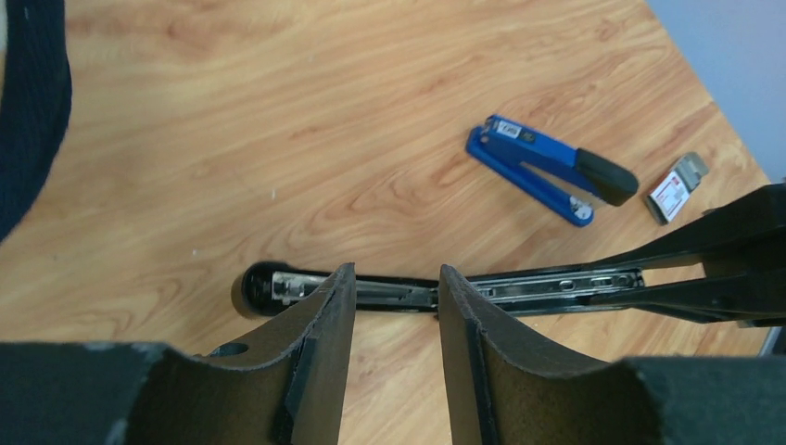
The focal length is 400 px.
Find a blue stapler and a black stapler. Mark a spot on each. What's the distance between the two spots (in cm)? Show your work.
Blue stapler: at (547, 169), depth ≈ 35.6 cm
Black stapler: at (519, 286), depth ≈ 27.0 cm
Difference in the image plane ≈ 10.4 cm
Depth difference = 35.6 − 27.0 = 8.6 cm
Total distance = √(difference in the image plane² + depth difference²) = √(10.4² + 8.6²) = 13.5 cm
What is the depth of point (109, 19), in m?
0.272
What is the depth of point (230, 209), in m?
0.267
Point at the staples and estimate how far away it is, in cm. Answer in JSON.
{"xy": [677, 190], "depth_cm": 47.3}
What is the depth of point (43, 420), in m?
0.030
